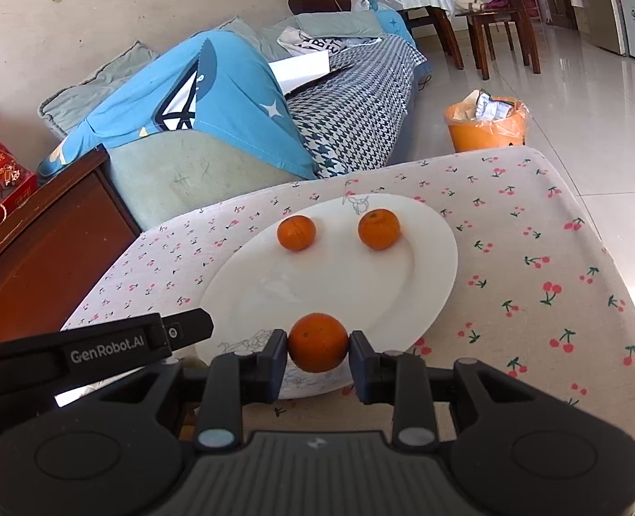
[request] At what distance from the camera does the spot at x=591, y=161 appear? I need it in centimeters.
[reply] 74.2 cm
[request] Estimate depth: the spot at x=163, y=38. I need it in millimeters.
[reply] 982 mm
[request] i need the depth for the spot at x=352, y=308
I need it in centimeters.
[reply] 22.1 cm
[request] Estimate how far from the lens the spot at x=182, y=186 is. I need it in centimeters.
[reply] 45.8 cm
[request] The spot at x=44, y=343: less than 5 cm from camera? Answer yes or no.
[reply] no
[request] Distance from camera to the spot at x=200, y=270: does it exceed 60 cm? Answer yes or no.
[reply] no
